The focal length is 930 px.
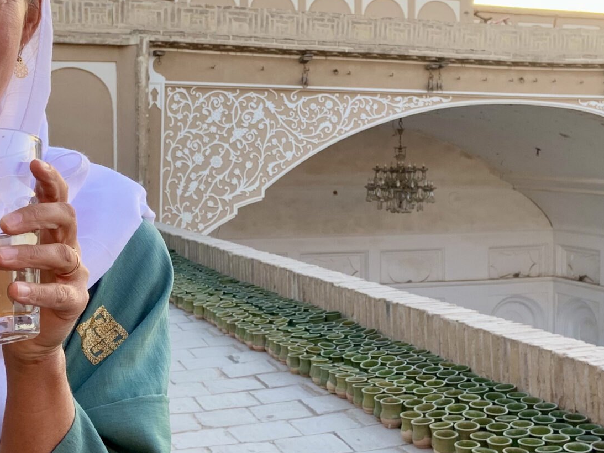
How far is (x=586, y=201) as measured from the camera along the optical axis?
15381 millimetres

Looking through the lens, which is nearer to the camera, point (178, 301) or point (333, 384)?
point (333, 384)

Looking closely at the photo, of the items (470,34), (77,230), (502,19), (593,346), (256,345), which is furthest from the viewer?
(502,19)

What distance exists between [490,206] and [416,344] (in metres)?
11.3

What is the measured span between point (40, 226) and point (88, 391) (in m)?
0.28

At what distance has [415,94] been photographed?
10.6m

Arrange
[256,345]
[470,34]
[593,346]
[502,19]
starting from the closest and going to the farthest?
1. [593,346]
2. [256,345]
3. [470,34]
4. [502,19]

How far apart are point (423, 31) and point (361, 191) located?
4.45 m

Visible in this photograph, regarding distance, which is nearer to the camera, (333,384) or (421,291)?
(333,384)

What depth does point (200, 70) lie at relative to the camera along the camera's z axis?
9.60 metres

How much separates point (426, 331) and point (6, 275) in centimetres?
411

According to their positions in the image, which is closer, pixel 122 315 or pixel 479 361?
pixel 122 315

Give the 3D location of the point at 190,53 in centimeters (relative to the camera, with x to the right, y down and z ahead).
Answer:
(-116, -180, 954)

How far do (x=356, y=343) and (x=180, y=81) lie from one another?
17.3ft

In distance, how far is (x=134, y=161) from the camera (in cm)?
945

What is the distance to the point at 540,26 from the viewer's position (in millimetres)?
11266

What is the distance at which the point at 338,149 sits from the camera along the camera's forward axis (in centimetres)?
1431

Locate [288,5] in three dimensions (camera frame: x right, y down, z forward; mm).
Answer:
(-222, -3559, 14692)

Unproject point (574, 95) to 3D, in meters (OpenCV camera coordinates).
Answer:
(3.41, -1.65, 11.51)

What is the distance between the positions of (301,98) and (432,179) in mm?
5792

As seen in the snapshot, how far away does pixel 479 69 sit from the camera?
11017 millimetres

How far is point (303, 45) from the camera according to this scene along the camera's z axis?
388 inches

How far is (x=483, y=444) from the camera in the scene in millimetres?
3297
